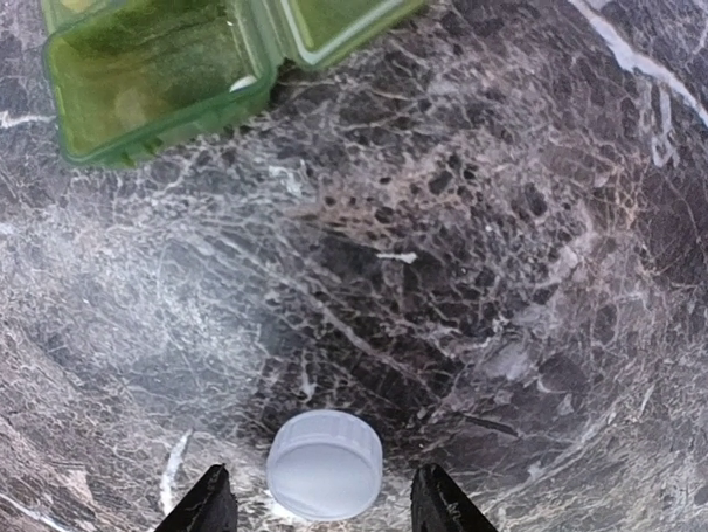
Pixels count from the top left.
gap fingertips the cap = 0.011 m.
